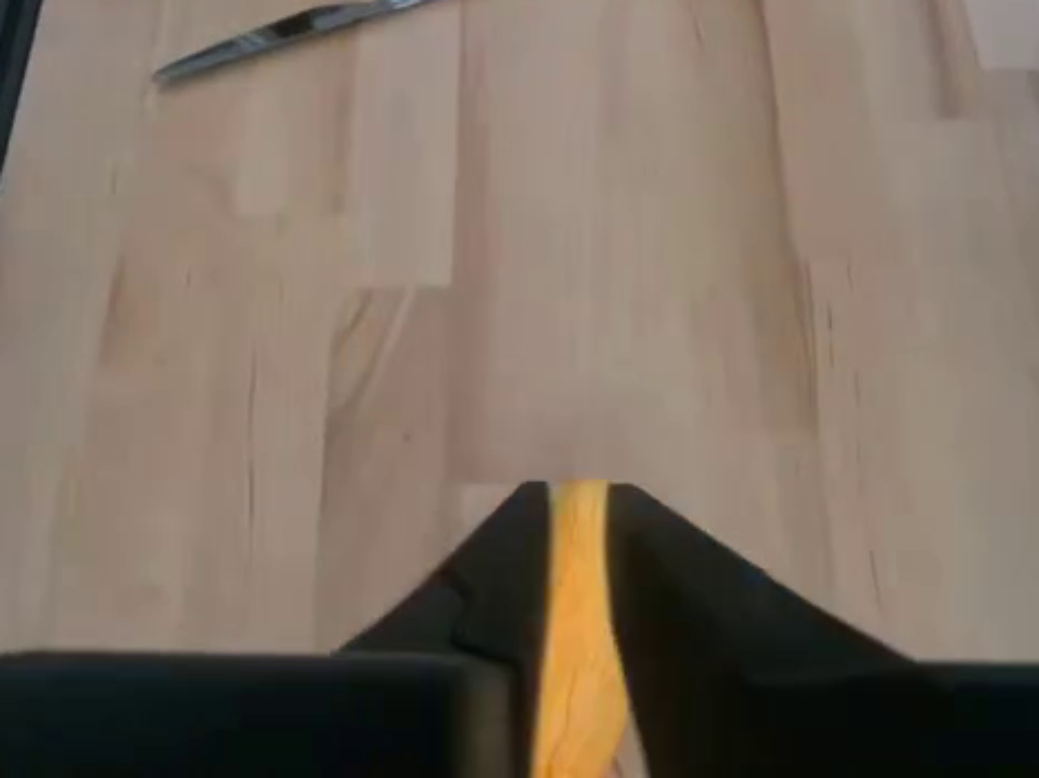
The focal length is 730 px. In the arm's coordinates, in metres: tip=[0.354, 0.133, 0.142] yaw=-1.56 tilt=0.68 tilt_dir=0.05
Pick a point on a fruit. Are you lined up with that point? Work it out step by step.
Fruit: at (578, 627)
Spot straight below the gripper: (568, 564)
Error right in the image ≈ 0.003 m
Error up in the image ≈ -0.017 m
Image right, in the arm's axes = (cos(yaw), sin(yaw)) = (cos(-1.56), sin(-1.56)) = (0.011, -1.000)
Image up, in the arm's axes = (-sin(yaw), cos(yaw)) = (1.000, 0.011)
Move = error right × image right + error up × image up = 0.003 × (0.011, -1.000) + (-0.017) × (1.000, 0.011) = (-0.017, -0.003) m
New position = tip + move = (0.354, 0.133) + (-0.017, -0.003) = (0.337, 0.130) m
Distance to move = √((-0.017)² + (-0.003)²) = 0.017 m
Lined up (within 0.02 m)? 0.017 < 0.02, so yes
